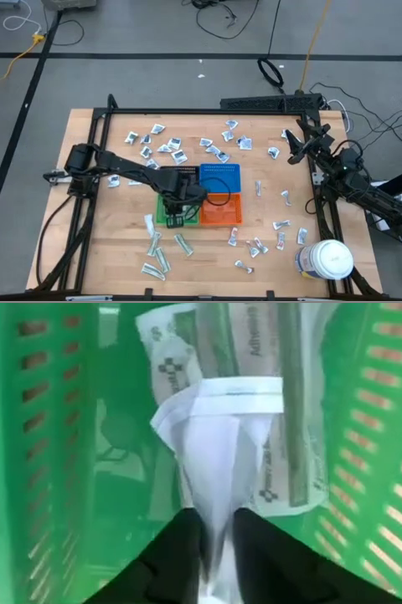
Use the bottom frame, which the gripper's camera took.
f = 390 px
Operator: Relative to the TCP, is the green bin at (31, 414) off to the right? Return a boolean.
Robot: false
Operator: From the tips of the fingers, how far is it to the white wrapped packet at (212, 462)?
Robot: 2.2 centimeters
